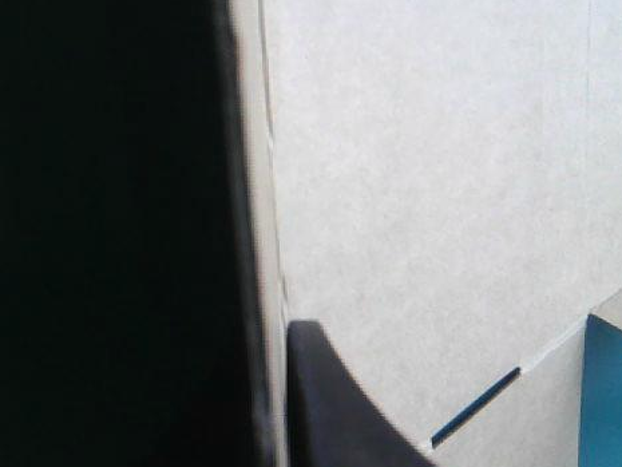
Which is closer to the camera if you compare the spot at pixel column 413, row 240 and the spot at pixel column 578, row 466?
the spot at pixel column 413, row 240
How far is the spot at pixel column 384, row 163 from where the picture was taken (centimeters)?
18.5 centimetres
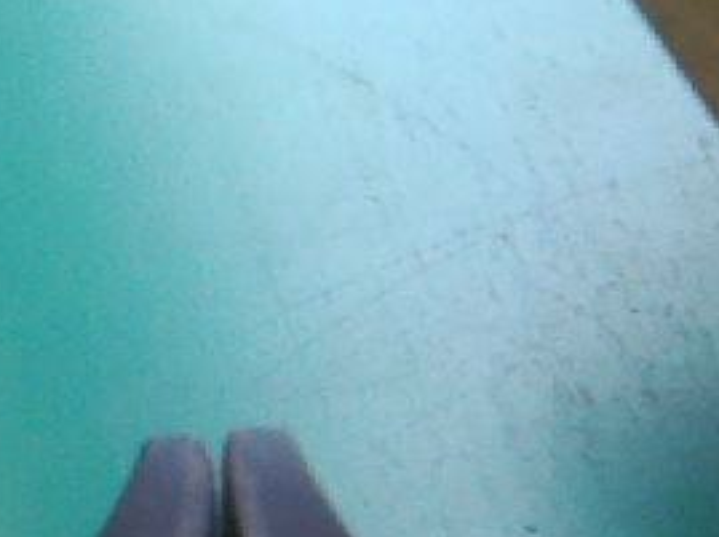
Which is closer to the camera if you compare the spot at pixel column 204, row 503 and the spot at pixel column 562, row 185?
the spot at pixel column 204, row 503
How far is the spot at pixel column 637, row 279 from where the picture was taken (centimeters)?
42.4 centimetres
